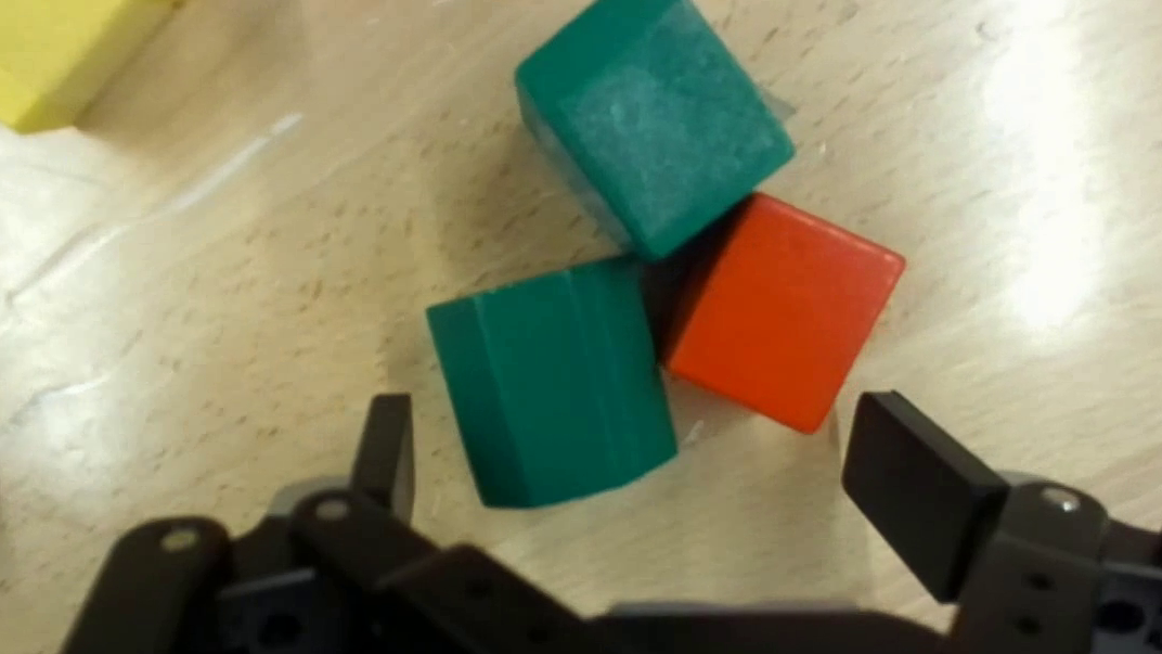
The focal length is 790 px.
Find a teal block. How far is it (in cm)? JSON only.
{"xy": [658, 119], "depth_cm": 13.3}
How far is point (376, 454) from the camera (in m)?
0.132
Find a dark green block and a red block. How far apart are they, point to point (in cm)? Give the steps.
Dark green block: pixel (555, 385), depth ~ 14.9 cm
Red block: pixel (788, 309), depth ~ 14.7 cm
Gap in the image plane ~ 4.5 cm
Depth gap = 14.9 - 14.7 = 0.2 cm
Straight-line distance = sqrt(gap in the image plane**2 + depth gap**2) = sqrt(4.5**2 + 0.2**2) = 4.5 cm
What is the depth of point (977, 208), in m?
0.167
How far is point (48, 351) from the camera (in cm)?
18.8
